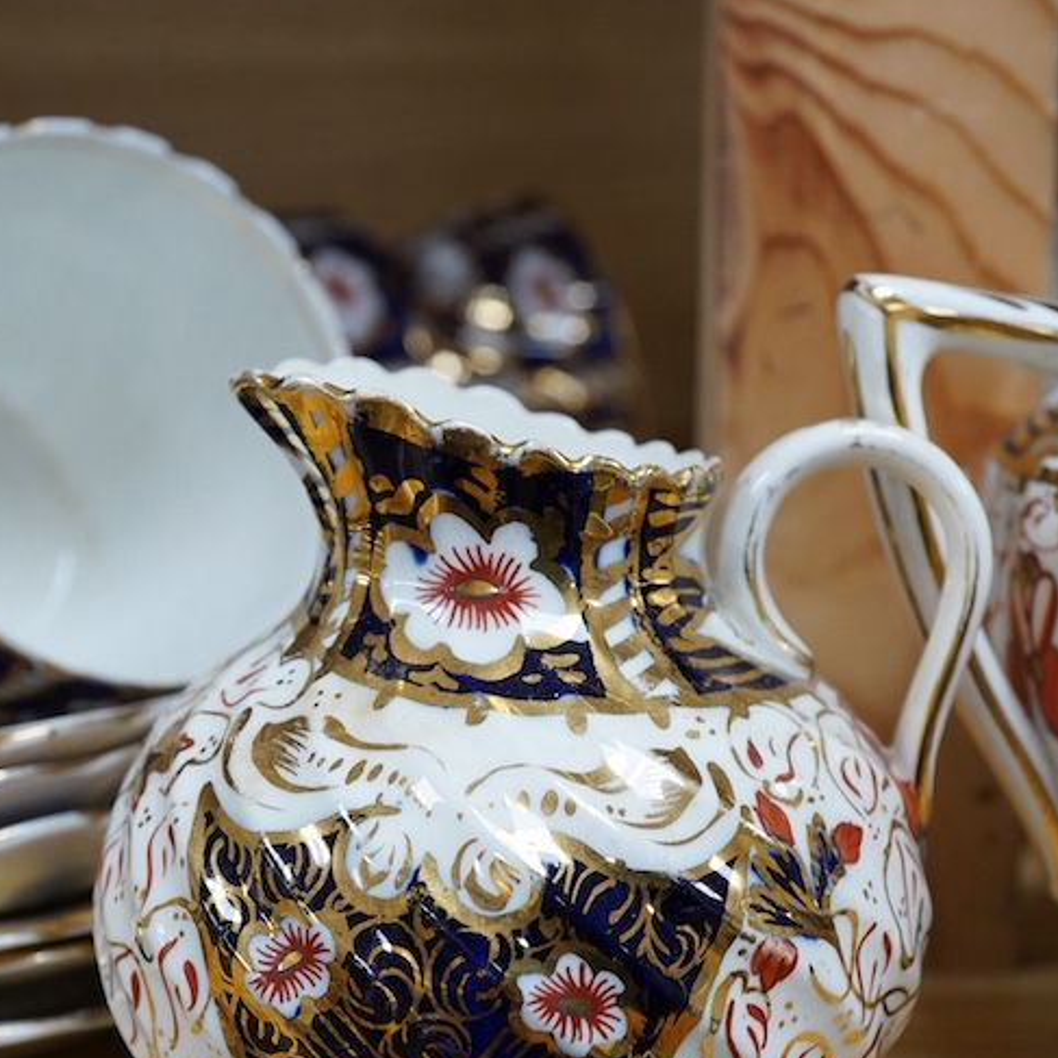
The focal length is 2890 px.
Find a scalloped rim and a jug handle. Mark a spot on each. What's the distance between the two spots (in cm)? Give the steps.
Scalloped rim: pixel (481, 413), depth: about 37.2 cm
Jug handle: pixel (952, 594), depth: about 35.6 cm
Difference across the image: about 6.3 cm
Depth difference = 37.2 - 35.6 = 1.6 cm
Total distance = sqrt(difference across the image^2 + depth difference^2) = sqrt(6.3^2 + 1.6^2) = 6.5 cm
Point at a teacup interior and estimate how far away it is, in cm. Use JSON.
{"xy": [83, 398], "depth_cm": 48.0}
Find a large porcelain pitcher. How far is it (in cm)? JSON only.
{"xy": [526, 837], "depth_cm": 32.4}
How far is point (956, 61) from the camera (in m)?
0.41
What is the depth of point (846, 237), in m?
0.42
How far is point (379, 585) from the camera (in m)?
0.34
